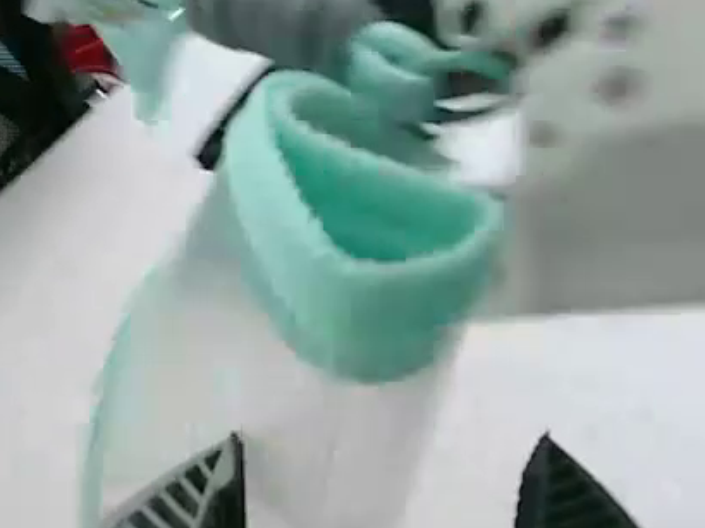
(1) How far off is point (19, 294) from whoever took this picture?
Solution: Around 19.5 inches
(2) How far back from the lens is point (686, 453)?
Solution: Around 11.9 inches
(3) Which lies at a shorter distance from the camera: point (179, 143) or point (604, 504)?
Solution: Point (604, 504)
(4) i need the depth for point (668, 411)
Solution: Around 12.4 inches
